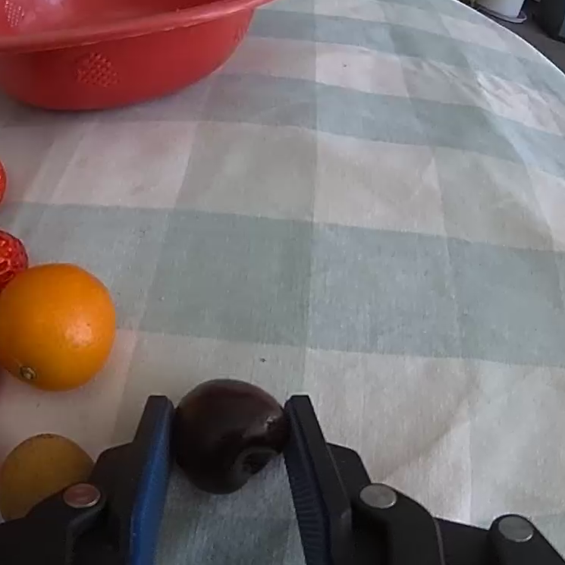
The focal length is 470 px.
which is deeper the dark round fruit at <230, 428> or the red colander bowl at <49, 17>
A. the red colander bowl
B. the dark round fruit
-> A
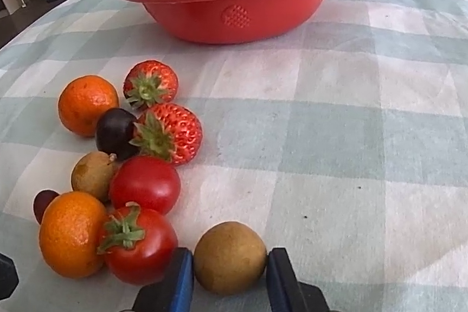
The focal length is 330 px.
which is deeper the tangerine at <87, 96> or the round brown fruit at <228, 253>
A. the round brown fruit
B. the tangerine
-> B
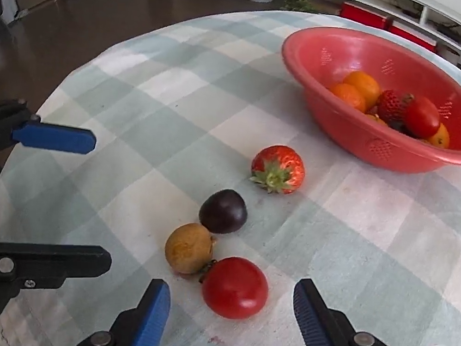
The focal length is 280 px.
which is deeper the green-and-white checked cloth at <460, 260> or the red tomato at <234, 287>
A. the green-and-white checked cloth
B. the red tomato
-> A
